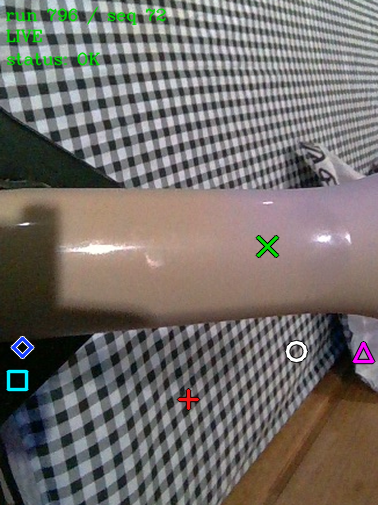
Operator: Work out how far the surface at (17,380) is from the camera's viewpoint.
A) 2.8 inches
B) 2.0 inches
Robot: A
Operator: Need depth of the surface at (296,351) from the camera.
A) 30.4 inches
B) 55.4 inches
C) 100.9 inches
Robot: A
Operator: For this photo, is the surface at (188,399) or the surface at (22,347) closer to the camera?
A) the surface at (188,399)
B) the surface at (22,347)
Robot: B
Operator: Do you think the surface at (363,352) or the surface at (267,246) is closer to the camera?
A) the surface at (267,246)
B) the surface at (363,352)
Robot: A
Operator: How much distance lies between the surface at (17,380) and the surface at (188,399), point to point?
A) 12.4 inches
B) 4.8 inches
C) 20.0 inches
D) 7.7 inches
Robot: C
